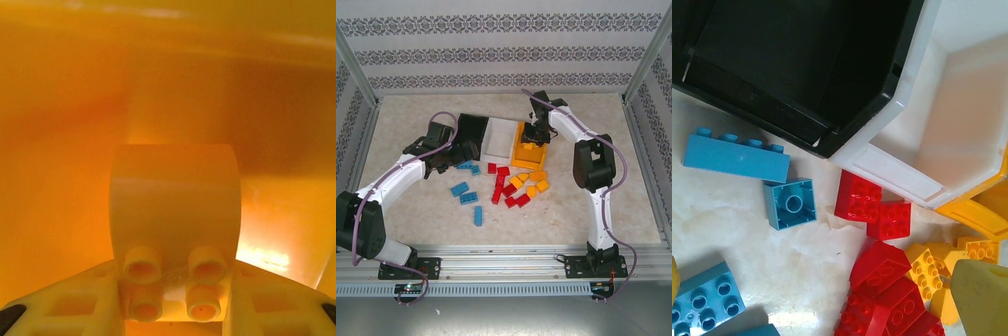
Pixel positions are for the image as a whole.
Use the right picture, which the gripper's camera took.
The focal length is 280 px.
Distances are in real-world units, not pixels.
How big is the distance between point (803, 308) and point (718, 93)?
0.595ft

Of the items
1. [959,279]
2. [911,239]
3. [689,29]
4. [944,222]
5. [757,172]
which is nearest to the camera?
[959,279]

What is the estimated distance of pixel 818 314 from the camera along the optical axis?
0.23 m

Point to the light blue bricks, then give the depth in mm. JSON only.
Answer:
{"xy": [737, 155], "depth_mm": 163}

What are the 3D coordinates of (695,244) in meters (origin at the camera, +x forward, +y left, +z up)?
(0.179, 0.099, -0.053)

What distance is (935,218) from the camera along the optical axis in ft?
1.02

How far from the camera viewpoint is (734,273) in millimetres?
194

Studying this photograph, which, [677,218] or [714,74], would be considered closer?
[714,74]

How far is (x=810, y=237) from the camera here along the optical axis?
22.8 cm

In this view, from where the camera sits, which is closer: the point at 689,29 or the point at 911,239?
the point at 689,29

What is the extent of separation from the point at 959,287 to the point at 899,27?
14.7 cm

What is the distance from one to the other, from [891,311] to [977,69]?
0.24 m

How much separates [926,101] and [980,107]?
0.178ft

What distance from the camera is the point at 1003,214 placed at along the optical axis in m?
0.32

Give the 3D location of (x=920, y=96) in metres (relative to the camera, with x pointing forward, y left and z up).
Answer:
(0.288, -0.081, 0.072)

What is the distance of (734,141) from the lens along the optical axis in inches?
6.51

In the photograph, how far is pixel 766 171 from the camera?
17.3 cm

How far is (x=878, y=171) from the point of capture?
0.22m
